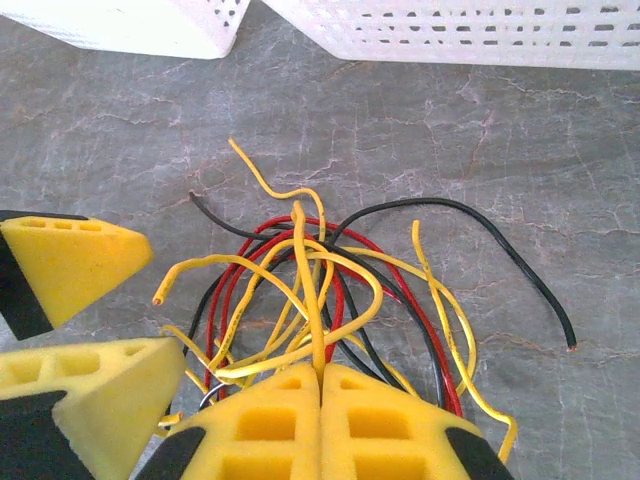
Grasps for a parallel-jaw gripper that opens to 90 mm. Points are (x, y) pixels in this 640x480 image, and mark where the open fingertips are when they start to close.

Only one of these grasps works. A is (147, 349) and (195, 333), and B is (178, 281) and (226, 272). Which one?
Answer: B

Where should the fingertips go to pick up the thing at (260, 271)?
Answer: [[180, 257], [315, 292]]

